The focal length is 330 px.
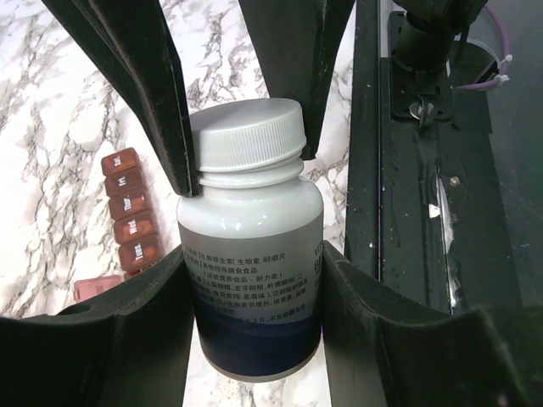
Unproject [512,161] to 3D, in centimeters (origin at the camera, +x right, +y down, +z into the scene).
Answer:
(26.3, -5.1, 36.2)

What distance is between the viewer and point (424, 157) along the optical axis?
14.72 inches

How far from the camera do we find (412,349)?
1.93 inches

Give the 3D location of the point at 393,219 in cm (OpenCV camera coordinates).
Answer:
(12.4, 1.2, 34.5)

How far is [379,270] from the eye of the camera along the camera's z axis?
325mm

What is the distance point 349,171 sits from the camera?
1.235ft

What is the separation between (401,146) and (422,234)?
0.361 ft

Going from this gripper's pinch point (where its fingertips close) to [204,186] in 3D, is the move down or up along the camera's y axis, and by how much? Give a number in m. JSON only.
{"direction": "up", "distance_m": 0.025}

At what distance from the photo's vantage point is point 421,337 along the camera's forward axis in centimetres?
4.5

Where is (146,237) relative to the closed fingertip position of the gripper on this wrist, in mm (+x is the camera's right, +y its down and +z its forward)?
(-119, 11, 178)

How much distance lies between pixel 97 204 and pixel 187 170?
32.5 cm

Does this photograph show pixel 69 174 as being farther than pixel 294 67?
Yes

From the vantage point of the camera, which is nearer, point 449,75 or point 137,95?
point 137,95

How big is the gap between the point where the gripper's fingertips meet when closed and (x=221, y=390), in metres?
0.194

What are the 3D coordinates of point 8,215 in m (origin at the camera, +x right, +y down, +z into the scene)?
(-0.301, 0.009, 0.372)

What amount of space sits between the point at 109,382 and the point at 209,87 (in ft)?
1.401

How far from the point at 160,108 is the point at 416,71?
1.392 feet

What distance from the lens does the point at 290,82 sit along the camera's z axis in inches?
4.15

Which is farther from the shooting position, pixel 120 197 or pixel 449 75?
pixel 449 75

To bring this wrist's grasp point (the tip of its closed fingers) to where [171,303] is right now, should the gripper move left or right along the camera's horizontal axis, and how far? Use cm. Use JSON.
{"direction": "left", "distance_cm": 2.5}

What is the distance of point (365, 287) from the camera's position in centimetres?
9.1

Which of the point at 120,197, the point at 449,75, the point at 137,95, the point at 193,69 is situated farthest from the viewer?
the point at 193,69

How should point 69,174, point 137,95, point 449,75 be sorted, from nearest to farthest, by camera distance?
point 137,95
point 69,174
point 449,75

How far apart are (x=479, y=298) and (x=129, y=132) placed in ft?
1.399

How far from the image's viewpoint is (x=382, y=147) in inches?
15.21

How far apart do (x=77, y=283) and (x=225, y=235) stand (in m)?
0.254

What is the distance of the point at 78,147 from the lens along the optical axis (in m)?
0.410
